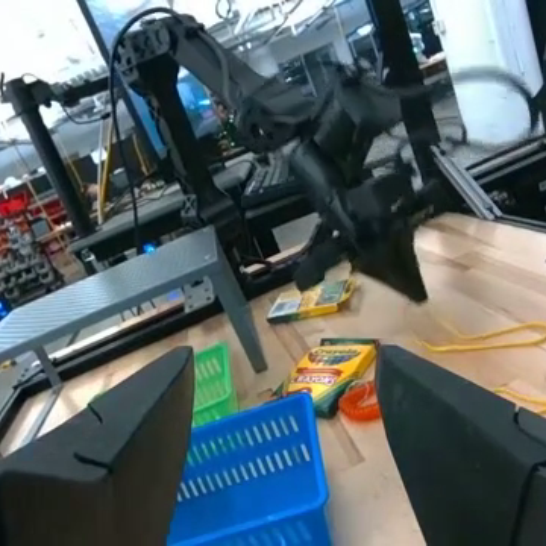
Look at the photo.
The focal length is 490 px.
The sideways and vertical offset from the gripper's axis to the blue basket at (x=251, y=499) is 0.6cm to the left and 21.6cm down.
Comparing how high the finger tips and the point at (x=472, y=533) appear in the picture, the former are higher.
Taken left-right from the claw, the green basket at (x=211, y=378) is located 4.4cm to the left.
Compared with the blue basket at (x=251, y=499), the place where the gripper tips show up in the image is higher.
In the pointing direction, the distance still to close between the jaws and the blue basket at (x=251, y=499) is 18.1cm.
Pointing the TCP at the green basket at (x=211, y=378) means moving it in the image down.
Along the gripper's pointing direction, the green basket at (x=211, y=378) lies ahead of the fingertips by 34.0cm.
